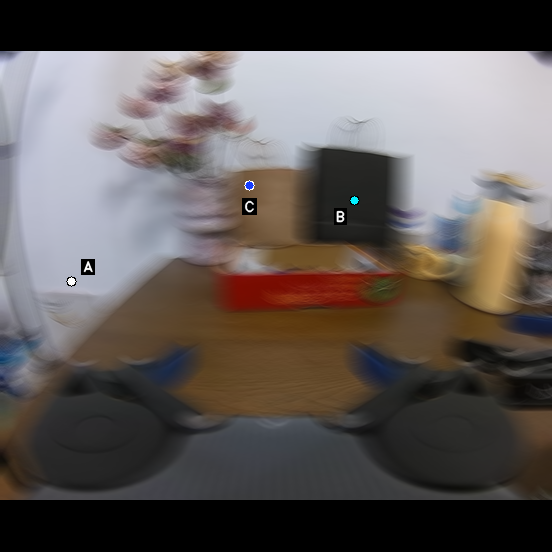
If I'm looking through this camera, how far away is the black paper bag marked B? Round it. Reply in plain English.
Close to 64 centimeters.

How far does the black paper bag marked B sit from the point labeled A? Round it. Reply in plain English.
About 109 centimeters.

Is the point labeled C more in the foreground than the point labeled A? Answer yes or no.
yes

